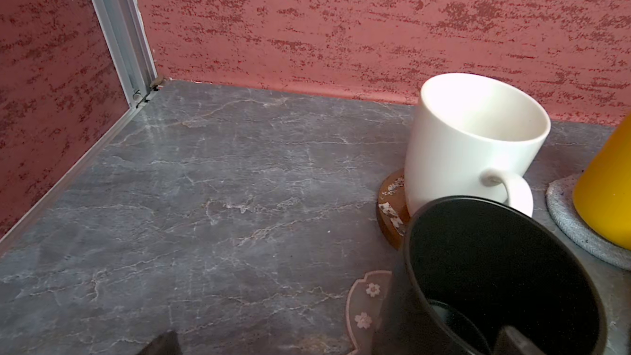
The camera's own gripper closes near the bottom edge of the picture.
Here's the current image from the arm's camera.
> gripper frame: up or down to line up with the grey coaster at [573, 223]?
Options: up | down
down
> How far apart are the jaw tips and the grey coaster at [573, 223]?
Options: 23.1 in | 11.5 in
11.5 in
